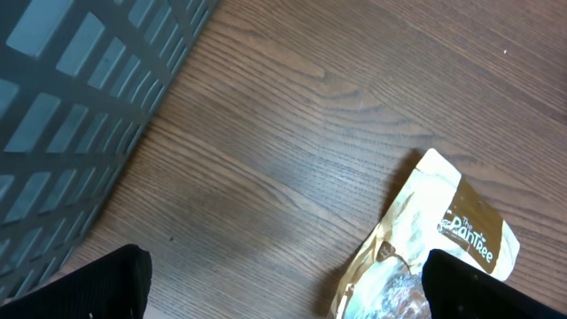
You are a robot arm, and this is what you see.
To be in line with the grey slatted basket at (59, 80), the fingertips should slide 9 centimeters to the left.
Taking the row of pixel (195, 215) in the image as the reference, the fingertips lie below it.
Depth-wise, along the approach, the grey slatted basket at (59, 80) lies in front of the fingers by 5 centimeters.
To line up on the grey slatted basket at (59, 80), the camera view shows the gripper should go up.
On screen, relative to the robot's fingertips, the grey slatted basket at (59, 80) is higher.
